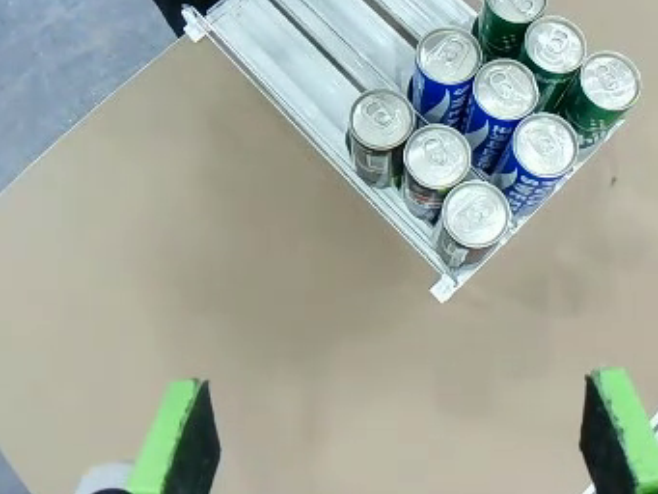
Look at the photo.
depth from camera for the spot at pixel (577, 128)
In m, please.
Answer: About 0.554 meters.
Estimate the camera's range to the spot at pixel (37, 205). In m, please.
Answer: About 0.668 meters.
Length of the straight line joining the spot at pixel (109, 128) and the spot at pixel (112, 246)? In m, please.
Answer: About 0.121 meters.
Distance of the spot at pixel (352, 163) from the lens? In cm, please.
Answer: About 64.1 centimeters.
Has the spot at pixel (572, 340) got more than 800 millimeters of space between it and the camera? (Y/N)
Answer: N.
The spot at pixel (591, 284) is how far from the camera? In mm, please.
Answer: About 616 millimeters.
